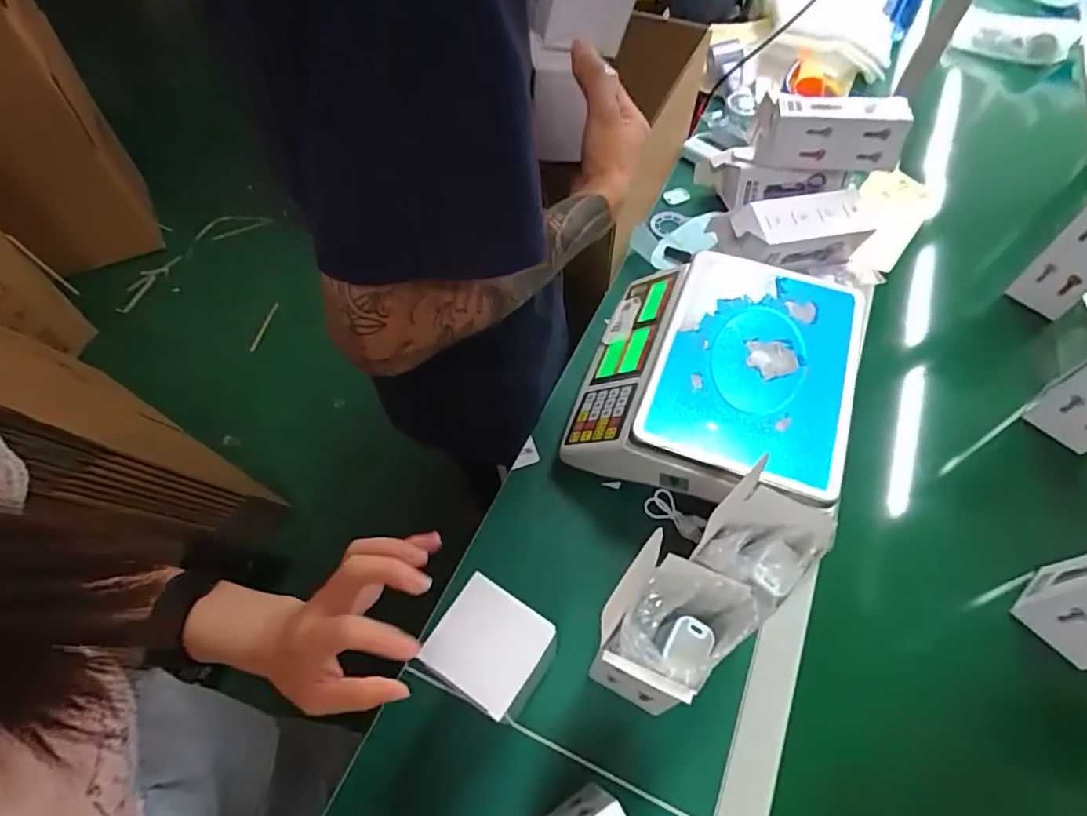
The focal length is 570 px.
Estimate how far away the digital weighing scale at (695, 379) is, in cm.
63.3
